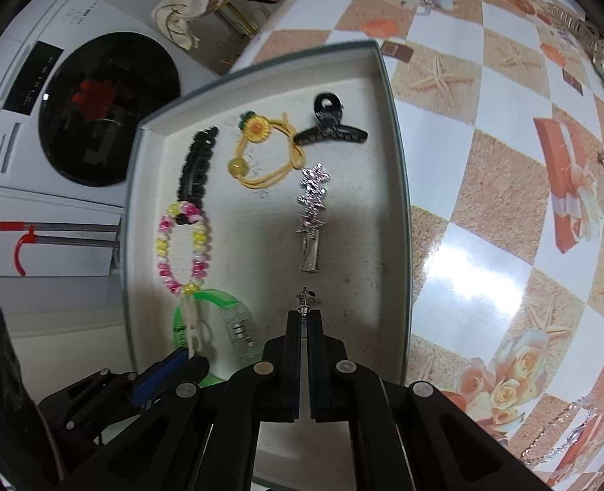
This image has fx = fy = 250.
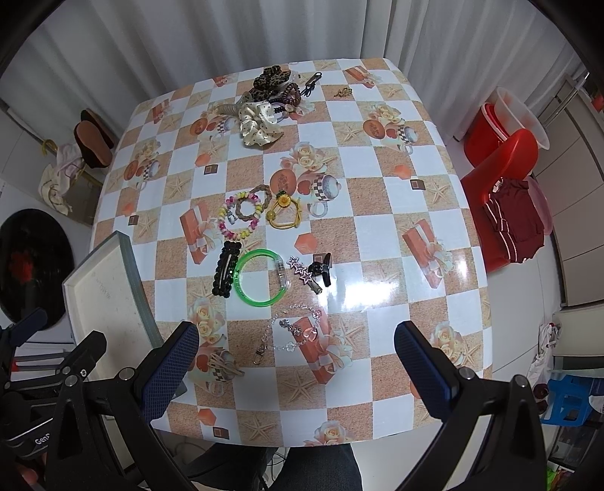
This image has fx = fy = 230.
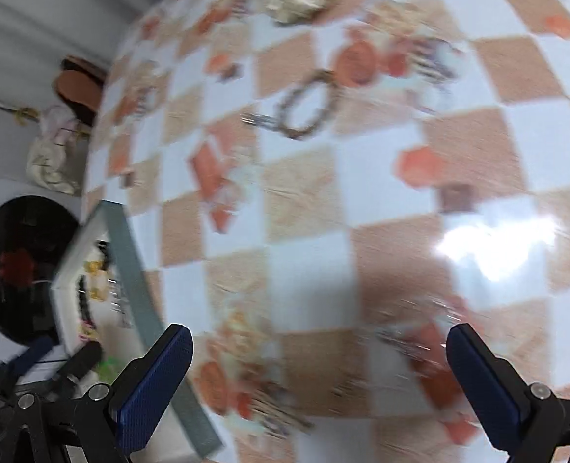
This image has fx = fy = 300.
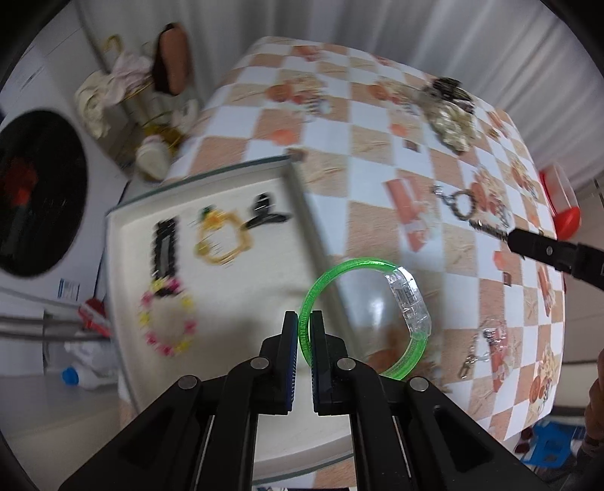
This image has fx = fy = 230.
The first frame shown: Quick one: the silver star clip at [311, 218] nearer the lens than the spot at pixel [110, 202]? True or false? True.
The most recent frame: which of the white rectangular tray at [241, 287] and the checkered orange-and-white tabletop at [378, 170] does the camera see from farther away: The checkered orange-and-white tabletop.
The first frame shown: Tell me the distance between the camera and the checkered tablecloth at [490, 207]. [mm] 113mm.
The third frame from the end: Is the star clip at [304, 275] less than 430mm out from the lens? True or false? True.
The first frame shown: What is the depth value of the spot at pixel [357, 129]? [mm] 129mm.
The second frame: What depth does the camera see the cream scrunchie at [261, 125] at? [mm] 344mm.
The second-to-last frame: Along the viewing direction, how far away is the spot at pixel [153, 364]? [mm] 81mm.
